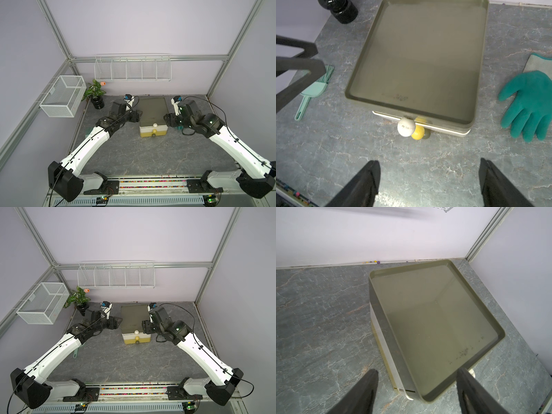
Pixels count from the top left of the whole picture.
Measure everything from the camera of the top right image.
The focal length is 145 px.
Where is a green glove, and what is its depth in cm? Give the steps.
Location: (529, 100)
Edges: (516, 137), (539, 56)
Apparent size = √((539 − 516)² + (137 − 56)²) = 84 px
True size ≈ 22.0 cm
Distance = focal length × true size ÷ apparent size = 145 × 22.0 ÷ 84 = 38.0 cm
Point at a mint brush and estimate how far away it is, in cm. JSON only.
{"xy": [314, 92], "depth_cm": 50.4}
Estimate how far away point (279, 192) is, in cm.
41.1
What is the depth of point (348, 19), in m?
0.573
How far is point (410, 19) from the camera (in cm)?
24.2
